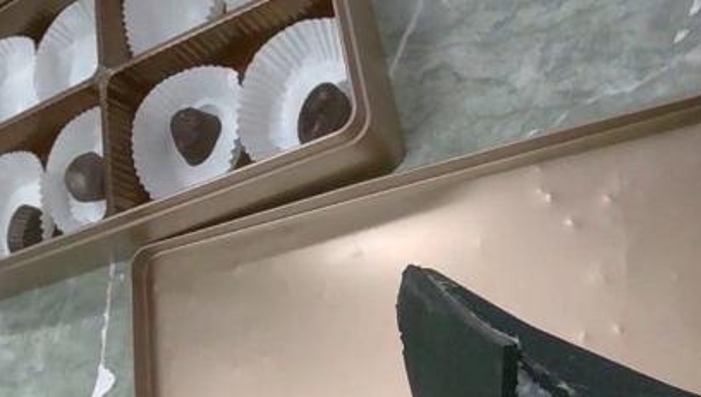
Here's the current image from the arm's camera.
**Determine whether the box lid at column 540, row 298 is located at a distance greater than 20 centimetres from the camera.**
yes

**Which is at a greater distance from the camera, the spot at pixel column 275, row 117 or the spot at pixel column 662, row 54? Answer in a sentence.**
The spot at pixel column 275, row 117 is more distant.

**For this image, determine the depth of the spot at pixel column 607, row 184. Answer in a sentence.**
The camera is 35.6 centimetres from the spot at pixel column 607, row 184.

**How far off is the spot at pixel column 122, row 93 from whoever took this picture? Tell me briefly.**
About 44.4 centimetres from the camera.

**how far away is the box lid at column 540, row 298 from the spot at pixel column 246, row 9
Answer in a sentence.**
It's about 21.5 centimetres.

